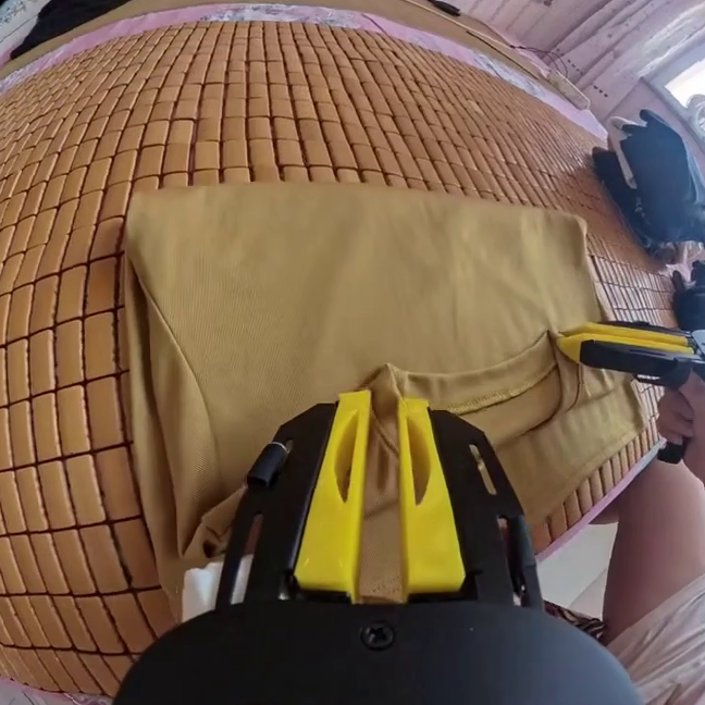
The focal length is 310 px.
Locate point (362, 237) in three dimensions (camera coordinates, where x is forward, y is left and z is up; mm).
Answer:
(227, -6, 87)

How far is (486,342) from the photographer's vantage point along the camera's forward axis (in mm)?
229

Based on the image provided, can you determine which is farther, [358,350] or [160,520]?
[358,350]

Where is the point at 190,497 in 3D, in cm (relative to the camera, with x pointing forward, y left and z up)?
(13.9, 8.8, -7.3)

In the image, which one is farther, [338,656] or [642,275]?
[642,275]

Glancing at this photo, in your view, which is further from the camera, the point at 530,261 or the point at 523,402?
the point at 530,261

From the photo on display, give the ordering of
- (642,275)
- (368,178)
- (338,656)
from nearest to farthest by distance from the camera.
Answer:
(338,656), (368,178), (642,275)

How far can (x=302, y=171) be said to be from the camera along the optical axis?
0.236 m

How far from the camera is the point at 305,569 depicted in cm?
5.7

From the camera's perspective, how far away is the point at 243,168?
22.0 cm

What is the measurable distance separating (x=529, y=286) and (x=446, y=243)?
9.7 centimetres

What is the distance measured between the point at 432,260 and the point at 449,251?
24 millimetres

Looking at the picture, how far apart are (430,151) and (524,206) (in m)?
0.125

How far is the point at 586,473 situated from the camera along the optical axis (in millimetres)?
219

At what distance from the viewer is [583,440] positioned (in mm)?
230

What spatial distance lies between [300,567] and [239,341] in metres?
0.142

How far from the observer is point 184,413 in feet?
0.503

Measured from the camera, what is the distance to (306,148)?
24.8cm

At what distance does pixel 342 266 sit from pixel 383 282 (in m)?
0.031

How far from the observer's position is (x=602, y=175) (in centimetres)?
47.4

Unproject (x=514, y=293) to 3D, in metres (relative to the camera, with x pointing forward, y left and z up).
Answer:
(0.258, -0.147, 0.059)

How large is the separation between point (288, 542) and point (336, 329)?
0.146m

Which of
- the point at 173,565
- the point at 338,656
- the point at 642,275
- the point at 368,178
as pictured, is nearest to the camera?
the point at 338,656
